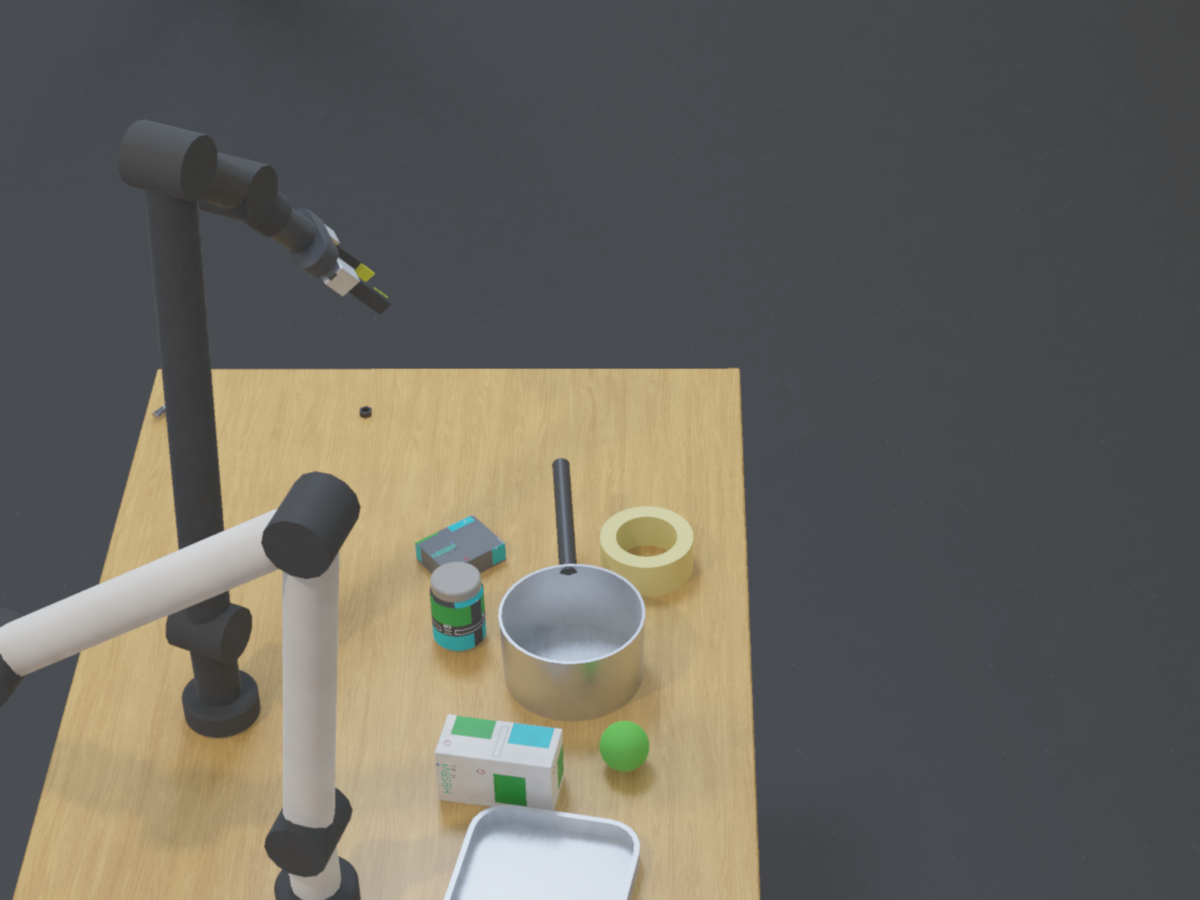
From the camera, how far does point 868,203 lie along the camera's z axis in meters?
5.005

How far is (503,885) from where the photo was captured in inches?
102.43

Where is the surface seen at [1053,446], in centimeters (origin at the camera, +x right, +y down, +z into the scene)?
(81.9, -0.6, 436.9)

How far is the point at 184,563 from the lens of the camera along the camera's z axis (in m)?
2.262

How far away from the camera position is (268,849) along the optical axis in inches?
98.30

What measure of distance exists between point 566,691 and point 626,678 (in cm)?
7.5

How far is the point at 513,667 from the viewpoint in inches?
109.81

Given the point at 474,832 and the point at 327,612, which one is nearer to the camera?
the point at 327,612

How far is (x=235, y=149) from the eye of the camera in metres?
5.216

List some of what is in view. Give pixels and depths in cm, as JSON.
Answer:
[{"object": "ball", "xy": [624, 746], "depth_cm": 269.7}]

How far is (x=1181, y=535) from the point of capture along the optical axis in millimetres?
4171

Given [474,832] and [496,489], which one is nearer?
[474,832]

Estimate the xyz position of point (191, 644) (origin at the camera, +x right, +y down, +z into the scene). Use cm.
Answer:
(-45.8, 21.8, 270.9)

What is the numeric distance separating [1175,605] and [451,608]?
5.400ft

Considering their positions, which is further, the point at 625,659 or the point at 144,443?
the point at 144,443

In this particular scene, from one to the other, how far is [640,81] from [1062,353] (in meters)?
1.307

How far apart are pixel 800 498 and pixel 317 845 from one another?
1.935m

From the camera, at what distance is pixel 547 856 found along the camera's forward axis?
263.3 centimetres
